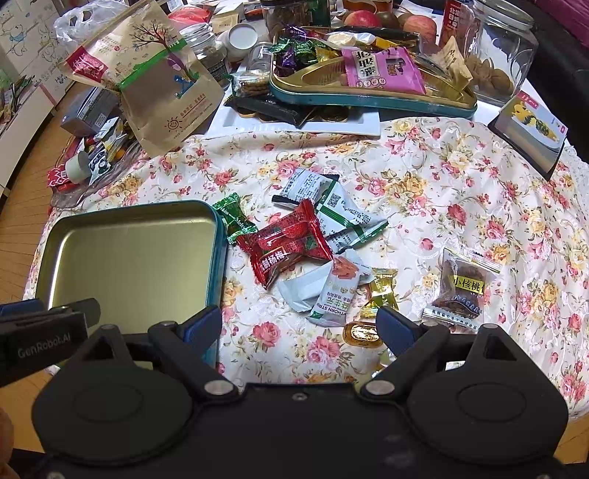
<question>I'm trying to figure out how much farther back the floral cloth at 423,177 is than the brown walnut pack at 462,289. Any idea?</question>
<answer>0.082 metres more distance.</answer>
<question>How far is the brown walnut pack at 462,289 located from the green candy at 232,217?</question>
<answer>I'd say 0.231 metres.</answer>
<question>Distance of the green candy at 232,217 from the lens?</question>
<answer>Estimated at 0.276 metres.</answer>
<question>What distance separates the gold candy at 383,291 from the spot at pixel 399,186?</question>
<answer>About 0.124 metres.</answer>
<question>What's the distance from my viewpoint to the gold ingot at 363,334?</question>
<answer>Estimated at 0.217 metres.</answer>
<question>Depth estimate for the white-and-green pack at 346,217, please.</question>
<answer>The depth is 0.242 metres.</answer>
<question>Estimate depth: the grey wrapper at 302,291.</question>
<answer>It's 0.233 metres away.</answer>
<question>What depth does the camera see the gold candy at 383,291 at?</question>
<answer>0.228 metres, roughly.</answer>
